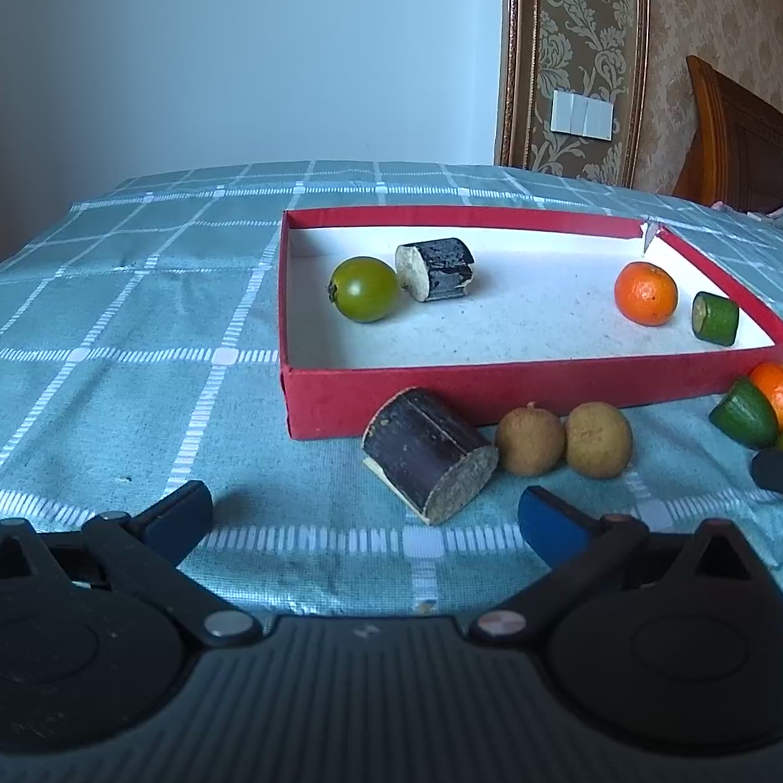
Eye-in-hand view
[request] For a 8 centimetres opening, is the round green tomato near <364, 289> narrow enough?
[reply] Yes.
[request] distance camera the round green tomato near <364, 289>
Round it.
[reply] 22 centimetres.
